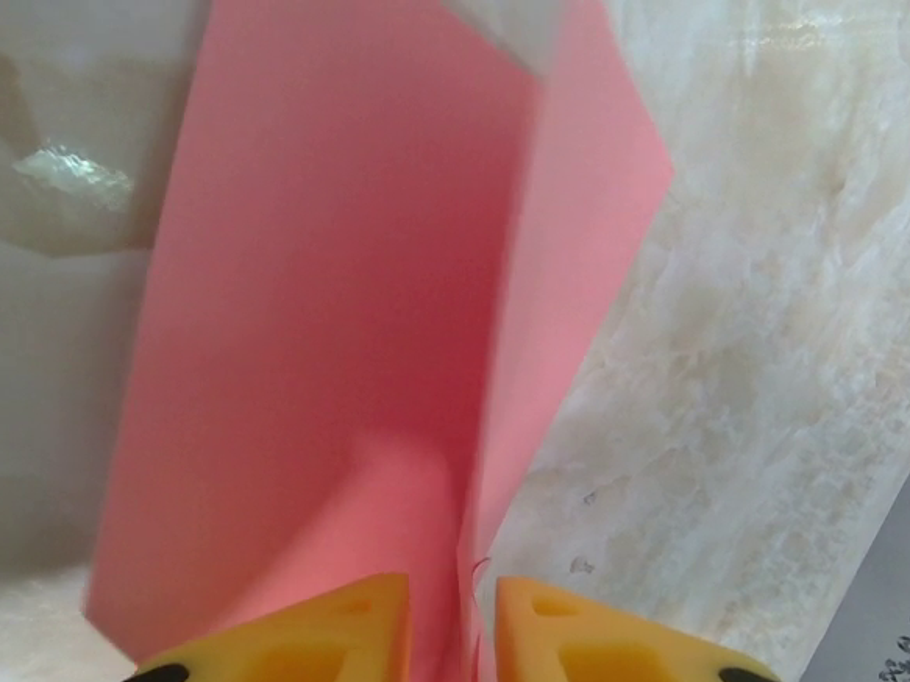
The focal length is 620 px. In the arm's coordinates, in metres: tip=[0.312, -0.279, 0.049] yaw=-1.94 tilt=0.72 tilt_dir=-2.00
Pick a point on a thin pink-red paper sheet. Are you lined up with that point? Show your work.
Thin pink-red paper sheet: pixel (405, 222)
Where the gripper would land if it went straight down: (334, 494)
Offset right in the image: about 0.019 m
Offset up in the image: about 0.049 m
Image right, in the arm's axes = (cos(yaw), sin(yaw)) = (cos(-1.94), sin(-1.94)) = (-0.361, -0.933)
Image up, in the arm's axes = (-sin(yaw), cos(yaw)) = (0.933, -0.361)
Move = offset right * image right + offset up * image up = 0.019 * (-0.361, -0.933) + 0.049 * (0.933, -0.361) = (0.039, -0.035) m
New position = tip + move = (0.312, -0.279) + (0.039, -0.035) = (0.351, -0.314) m
Length of the move = sqrt(0.039^2 + (-0.035)^2) = 0.052 m
Lined up (within 0.02 m)? 0.052 >= 0.02, so no
